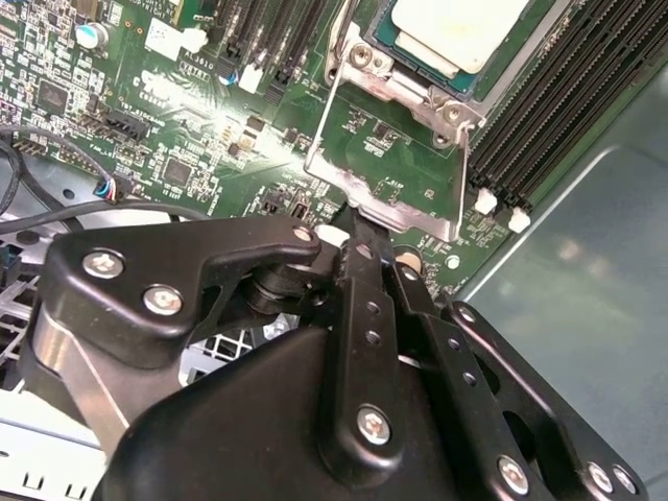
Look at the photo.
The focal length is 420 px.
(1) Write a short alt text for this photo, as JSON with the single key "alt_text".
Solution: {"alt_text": "A black robotic gripper reaching toward a metal bracket on a circuit board"}
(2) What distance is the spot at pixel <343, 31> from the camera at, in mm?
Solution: 162
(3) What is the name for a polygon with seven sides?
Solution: a heptagon
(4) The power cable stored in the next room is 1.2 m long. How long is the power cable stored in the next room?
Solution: 1.2 m
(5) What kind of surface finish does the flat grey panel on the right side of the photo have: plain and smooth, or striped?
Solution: plain and smooth
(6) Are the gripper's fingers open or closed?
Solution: The gripper's fingers look closed, with their tips brought together.
